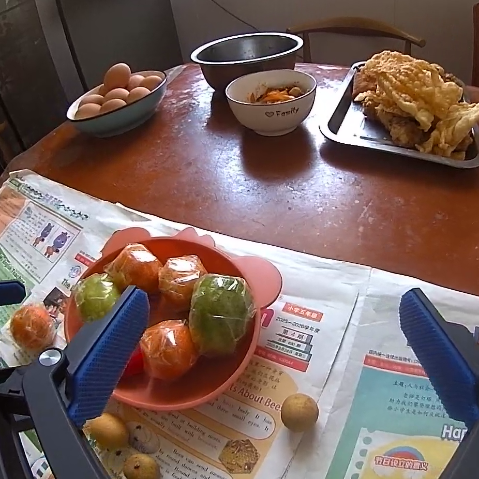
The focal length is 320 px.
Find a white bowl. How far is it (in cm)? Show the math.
Location: (264, 118)
Endpoints: (231, 109), (314, 97)
Size in pixels = sqrt((314 - 231)^2 + (109 - 97)^2) = 84 px
Physical size: about 9.9 cm
Depth = focal length * physical size / size in pixels = 320 * 9.9 / 84 = 37.7 cm
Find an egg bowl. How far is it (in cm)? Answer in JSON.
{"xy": [111, 123], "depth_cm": 42.1}
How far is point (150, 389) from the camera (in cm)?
17.8
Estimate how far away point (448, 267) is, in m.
0.23
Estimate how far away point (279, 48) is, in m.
0.53
